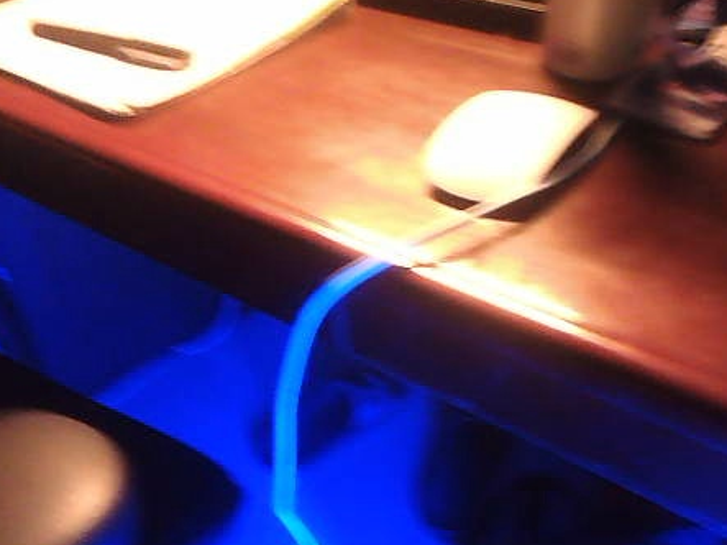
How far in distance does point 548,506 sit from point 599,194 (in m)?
0.882

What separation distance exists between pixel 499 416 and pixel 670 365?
80mm

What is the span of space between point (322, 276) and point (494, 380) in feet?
0.306

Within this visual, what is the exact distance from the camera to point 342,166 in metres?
0.391

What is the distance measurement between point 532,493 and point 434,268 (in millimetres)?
932

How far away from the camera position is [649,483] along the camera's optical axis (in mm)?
293

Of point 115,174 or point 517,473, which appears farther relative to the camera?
point 517,473

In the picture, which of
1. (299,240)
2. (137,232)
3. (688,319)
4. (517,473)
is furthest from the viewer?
(517,473)

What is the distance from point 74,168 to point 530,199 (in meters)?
0.256

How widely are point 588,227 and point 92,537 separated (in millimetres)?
248

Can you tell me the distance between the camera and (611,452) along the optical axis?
0.296 m

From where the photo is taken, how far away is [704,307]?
295mm

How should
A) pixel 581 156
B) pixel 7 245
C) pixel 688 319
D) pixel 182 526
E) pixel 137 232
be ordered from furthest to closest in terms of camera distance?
pixel 7 245 > pixel 182 526 > pixel 137 232 > pixel 581 156 > pixel 688 319

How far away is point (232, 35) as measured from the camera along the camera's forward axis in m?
0.516

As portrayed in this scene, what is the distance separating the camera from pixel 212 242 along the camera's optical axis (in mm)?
387

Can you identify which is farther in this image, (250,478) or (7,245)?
(250,478)

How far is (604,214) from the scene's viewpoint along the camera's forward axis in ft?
1.140

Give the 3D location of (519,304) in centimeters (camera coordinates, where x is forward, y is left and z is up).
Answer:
(30.1, -6.3, -1.3)

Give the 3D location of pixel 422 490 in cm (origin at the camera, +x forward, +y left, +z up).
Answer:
(119.3, -9.6, -35.3)

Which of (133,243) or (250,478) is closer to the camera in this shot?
(133,243)

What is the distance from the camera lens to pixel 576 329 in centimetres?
28.9

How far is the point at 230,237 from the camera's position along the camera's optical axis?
377 millimetres

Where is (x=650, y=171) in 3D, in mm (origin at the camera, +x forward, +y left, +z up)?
(376, -144, 50)
